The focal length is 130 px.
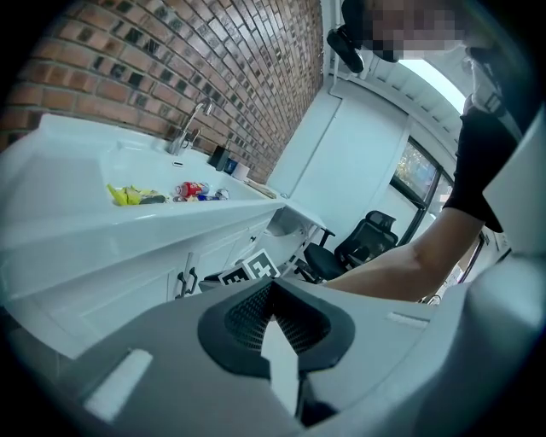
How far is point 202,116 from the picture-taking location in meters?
0.480

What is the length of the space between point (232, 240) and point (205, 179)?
1.151 feet

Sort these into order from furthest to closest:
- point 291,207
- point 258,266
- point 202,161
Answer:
point 291,207, point 202,161, point 258,266

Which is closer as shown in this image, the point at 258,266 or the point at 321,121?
the point at 258,266

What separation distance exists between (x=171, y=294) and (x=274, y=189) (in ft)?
5.172

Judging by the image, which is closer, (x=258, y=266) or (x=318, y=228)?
(x=258, y=266)

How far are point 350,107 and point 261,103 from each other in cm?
140.2

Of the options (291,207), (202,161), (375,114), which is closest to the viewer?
(202,161)

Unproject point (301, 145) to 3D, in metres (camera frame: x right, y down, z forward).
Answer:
(0.371, -0.929, 1.531)

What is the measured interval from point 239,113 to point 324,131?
1.249 m

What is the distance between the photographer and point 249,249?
793mm

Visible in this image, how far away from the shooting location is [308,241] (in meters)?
1.228

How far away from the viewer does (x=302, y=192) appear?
1.596 meters

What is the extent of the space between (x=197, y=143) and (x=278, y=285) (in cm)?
74.6

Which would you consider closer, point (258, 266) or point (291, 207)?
point (258, 266)

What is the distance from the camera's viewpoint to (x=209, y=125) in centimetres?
54.9

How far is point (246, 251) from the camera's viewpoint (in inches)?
29.68

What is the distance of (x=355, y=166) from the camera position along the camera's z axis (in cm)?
136.6

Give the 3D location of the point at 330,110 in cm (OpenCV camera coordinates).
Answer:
(76.8, -142.3, 134.8)

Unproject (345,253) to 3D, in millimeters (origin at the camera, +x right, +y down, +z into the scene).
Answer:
(793, 395, 1269)

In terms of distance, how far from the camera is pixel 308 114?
4.732 feet

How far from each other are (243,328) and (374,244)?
4.623ft

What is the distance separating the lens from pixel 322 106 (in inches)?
53.77
